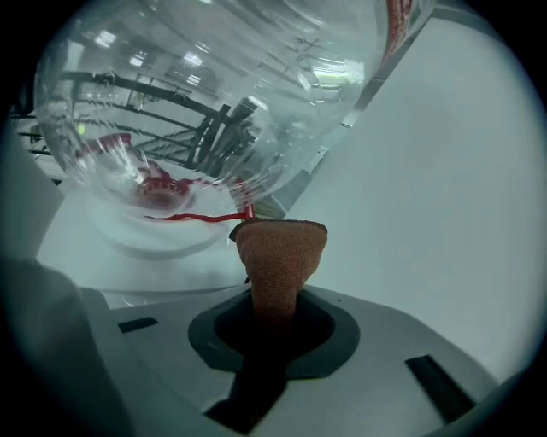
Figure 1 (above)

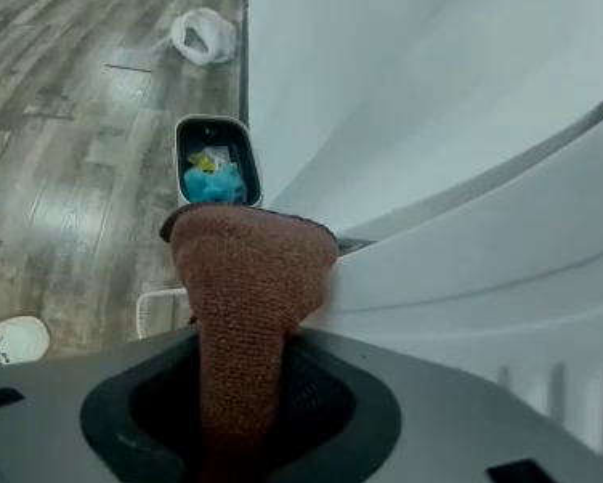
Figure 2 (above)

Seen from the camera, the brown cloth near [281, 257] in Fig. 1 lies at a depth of 0.082 metres.
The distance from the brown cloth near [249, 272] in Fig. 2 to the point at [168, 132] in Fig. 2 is 0.724 metres.
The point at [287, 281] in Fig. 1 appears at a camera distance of 0.078 metres.
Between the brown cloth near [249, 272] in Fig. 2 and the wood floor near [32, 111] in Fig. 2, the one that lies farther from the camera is the wood floor.
